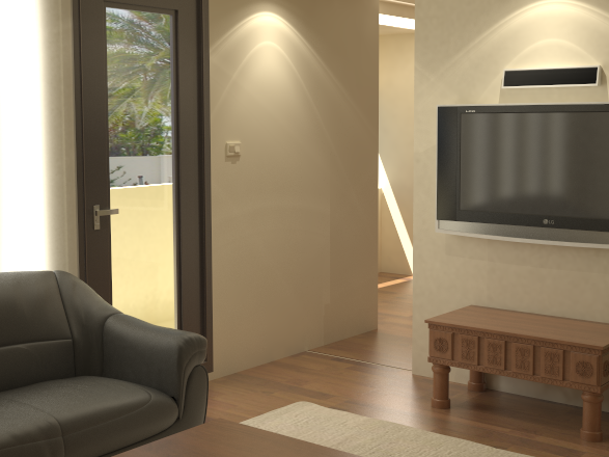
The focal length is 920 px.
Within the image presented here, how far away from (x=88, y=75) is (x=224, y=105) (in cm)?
103

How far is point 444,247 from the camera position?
562 cm

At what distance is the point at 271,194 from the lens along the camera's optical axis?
19.8 feet

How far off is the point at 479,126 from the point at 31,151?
2.47m

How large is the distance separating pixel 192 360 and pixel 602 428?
2.21 metres

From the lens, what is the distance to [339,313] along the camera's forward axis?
674cm

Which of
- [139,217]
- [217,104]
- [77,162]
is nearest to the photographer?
[77,162]

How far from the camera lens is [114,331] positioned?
4.31 metres

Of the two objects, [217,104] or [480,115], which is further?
[217,104]

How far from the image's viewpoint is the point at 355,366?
6046 millimetres

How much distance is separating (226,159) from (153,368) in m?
1.90

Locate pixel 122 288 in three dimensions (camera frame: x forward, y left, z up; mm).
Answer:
(5183, 1022, -335)

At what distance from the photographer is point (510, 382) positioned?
5423 millimetres

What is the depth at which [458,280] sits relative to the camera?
5.58 metres

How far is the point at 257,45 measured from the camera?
230 inches

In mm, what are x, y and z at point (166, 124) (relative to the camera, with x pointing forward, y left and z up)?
(5355, 806, 609)

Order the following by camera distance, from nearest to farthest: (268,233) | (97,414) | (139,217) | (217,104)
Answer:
1. (97,414)
2. (139,217)
3. (217,104)
4. (268,233)

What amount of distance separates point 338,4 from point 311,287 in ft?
6.56

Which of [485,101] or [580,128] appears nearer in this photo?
[580,128]

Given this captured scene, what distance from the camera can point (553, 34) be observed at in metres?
5.06

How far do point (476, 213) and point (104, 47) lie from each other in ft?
7.52

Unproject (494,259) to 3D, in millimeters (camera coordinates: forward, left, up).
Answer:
(5414, -1115, -179)

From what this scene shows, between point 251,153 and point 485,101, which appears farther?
point 251,153
